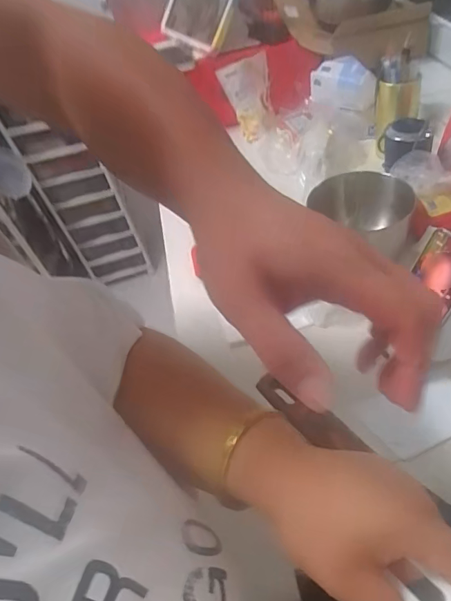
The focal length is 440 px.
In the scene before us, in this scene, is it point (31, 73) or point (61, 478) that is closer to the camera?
point (61, 478)

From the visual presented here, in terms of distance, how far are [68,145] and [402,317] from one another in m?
1.805

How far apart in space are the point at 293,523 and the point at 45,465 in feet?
0.414

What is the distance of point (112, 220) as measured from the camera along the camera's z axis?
2.151m

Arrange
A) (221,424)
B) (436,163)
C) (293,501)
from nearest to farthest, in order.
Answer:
(293,501) < (221,424) < (436,163)

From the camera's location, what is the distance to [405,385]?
0.653 feet

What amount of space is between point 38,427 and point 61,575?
7.1cm

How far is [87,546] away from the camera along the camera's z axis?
193 millimetres

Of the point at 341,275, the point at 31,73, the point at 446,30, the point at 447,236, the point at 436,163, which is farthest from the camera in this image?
the point at 446,30

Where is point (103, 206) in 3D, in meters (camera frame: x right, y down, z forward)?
(-0.471, -0.368, 2.134)

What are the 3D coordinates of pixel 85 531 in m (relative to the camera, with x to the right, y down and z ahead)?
(-0.058, 0.104, 0.197)

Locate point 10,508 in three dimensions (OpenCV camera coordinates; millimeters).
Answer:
(-83, 87, 190)

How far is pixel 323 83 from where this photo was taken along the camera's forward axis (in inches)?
40.80

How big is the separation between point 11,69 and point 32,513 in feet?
1.210

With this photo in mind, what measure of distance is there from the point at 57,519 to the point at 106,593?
0.038m

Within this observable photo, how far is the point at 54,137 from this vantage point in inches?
72.02

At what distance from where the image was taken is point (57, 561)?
0.187 metres

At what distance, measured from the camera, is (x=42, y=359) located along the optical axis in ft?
0.822

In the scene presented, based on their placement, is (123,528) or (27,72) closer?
(123,528)

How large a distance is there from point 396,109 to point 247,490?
3.125 ft

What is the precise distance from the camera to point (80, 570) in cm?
18.8

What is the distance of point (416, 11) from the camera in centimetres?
108.7

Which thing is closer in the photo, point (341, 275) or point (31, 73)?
point (341, 275)
